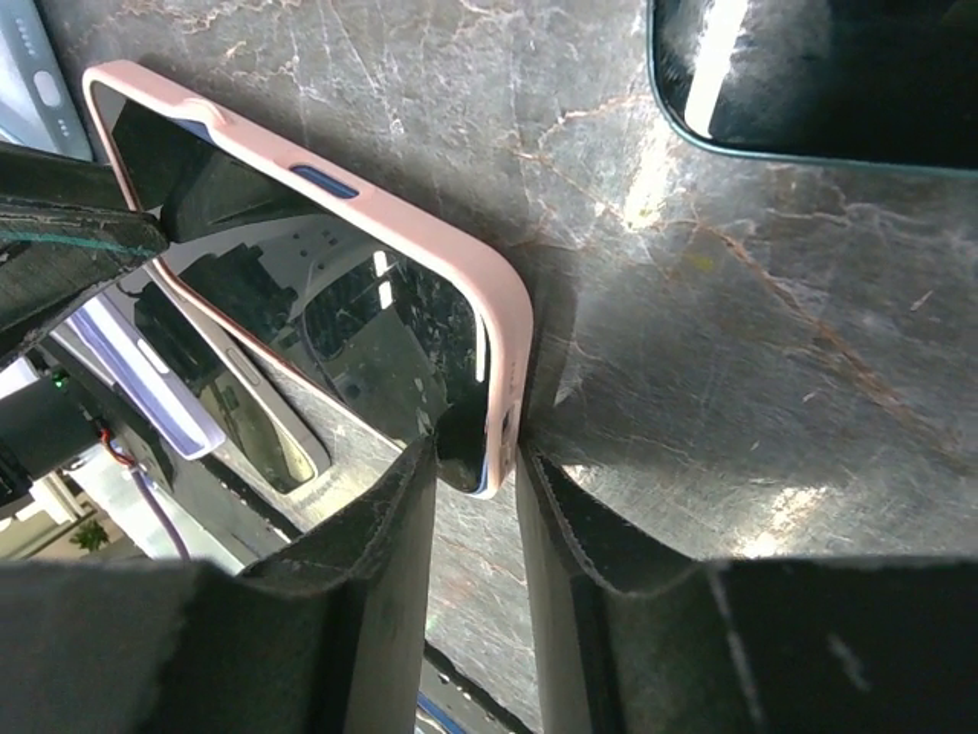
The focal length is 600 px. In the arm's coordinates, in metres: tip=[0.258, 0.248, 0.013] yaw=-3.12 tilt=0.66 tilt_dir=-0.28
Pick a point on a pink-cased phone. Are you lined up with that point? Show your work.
Pink-cased phone: pixel (408, 230)
Going straight down, the gripper lands at: (478, 452)
Offset right in the image ≈ -0.012 m
Offset up in the image ≈ 0.058 m
Image right, in the arm's axes = (cos(yaw), sin(yaw)) = (cos(-3.12), sin(-3.12)) = (-1.000, -0.022)
Image up, in the arm's axes = (-sin(yaw), cos(yaw)) = (0.022, -1.000)
Move = offset right × image right + offset up × image up = -0.012 × (-1.000, -0.022) + 0.058 × (0.022, -1.000) = (0.013, -0.058) m
Goal = tip + move = (0.258, 0.248) + (0.013, -0.058) = (0.271, 0.190) m
Distance to move = √(0.013² + (-0.058)²) = 0.059 m
Lined up (within 0.02 m)? 0.059 ≥ 0.02, so no
